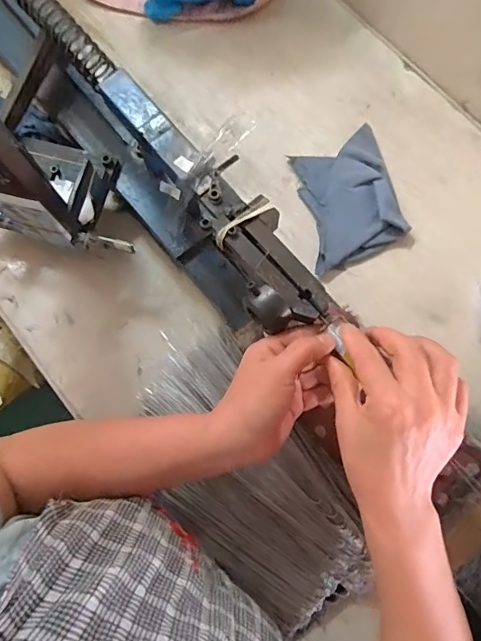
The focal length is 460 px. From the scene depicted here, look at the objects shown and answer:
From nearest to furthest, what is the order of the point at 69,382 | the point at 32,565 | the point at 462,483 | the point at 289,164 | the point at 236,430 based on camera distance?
the point at 32,565 → the point at 236,430 → the point at 462,483 → the point at 69,382 → the point at 289,164

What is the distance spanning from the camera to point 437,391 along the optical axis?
302mm

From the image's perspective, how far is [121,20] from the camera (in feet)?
2.097

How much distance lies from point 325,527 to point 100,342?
0.312 m

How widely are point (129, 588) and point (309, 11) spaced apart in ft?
2.316

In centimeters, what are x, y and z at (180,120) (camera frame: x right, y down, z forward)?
(-8.0, -26.4, 60.2)

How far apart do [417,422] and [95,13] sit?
2.227 feet

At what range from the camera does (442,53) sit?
0.570 metres

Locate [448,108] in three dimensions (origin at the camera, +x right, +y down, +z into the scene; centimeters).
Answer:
(27.0, -27.6, 59.2)

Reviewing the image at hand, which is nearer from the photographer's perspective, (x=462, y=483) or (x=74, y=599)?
(x=74, y=599)

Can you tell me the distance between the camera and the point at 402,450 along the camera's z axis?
0.958 feet

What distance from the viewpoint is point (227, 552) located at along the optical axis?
45.9 centimetres

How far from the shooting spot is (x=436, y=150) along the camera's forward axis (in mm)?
586

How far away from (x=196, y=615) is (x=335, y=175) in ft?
1.547

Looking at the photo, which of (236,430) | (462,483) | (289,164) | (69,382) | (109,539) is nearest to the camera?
(109,539)

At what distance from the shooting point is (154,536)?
315 mm

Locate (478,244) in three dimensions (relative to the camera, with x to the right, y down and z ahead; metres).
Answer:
(0.285, -0.091, 0.546)

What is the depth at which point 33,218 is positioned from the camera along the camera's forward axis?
1.417ft

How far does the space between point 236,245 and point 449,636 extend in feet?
1.027

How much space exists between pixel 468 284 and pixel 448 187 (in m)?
0.130

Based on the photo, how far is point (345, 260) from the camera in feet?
1.748

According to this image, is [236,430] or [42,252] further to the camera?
[42,252]

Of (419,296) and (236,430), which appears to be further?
(419,296)
